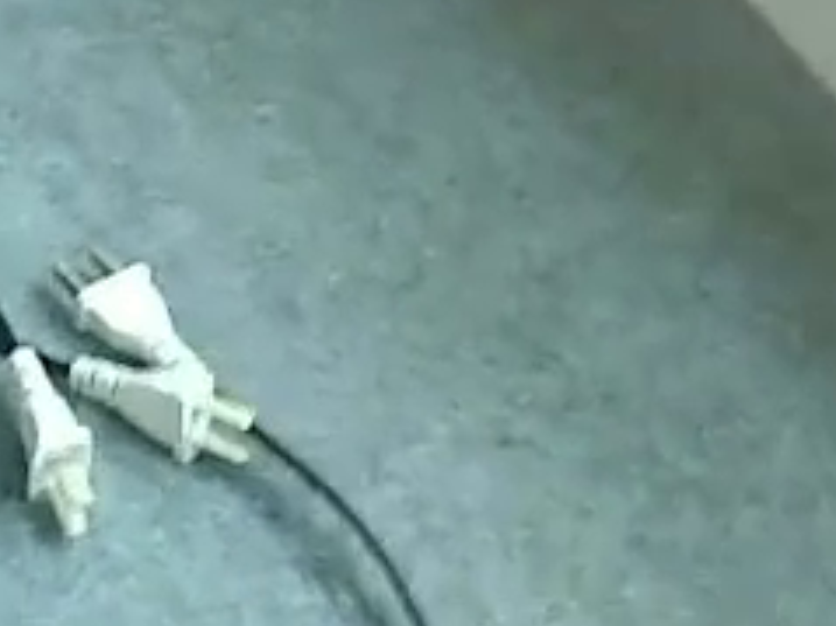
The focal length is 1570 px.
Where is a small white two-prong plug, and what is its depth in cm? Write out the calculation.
Location: (57, 442)
Edges: (43, 365), (70, 538)
Span in the image = √((70 − 43)² + (538 − 365)²) = 175 px
Actual span ≈ 4.6 cm
Depth = focal length × actual span / span in the image = 1570 × 4.6 / 175 = 41.3 cm
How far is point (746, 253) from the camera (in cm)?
53.1
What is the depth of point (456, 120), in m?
0.528
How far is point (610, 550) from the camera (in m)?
0.443
